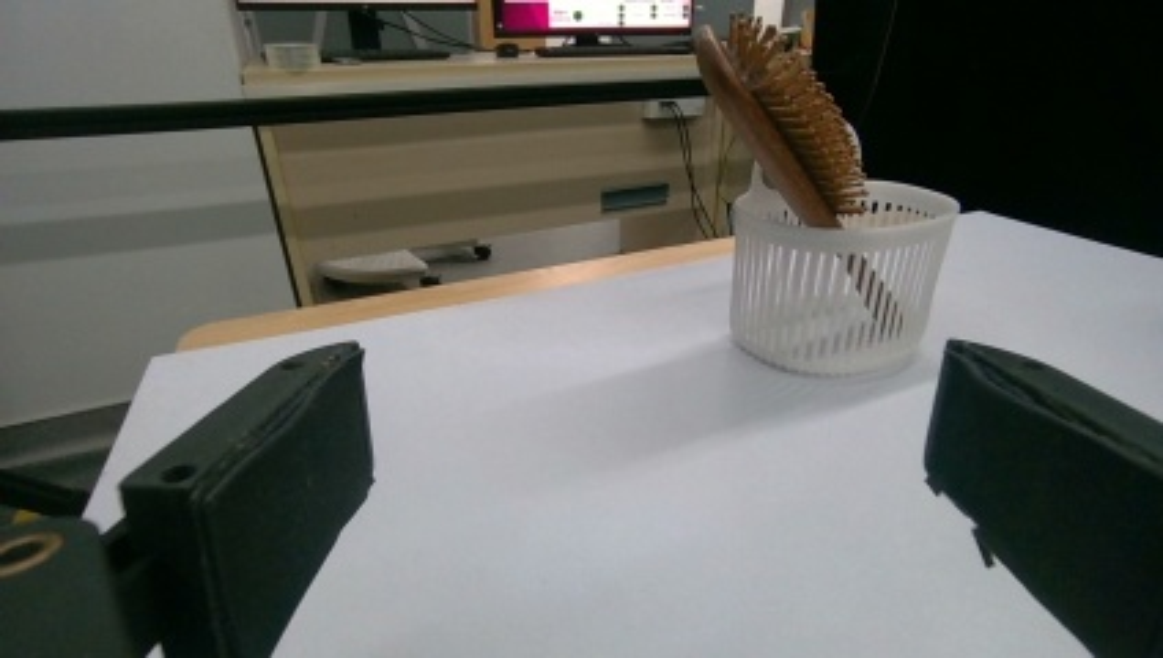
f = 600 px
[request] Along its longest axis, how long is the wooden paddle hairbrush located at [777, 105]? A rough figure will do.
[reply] 0.11m, roughly.
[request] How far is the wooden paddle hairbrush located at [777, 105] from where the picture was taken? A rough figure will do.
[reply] Approximately 0.27m.
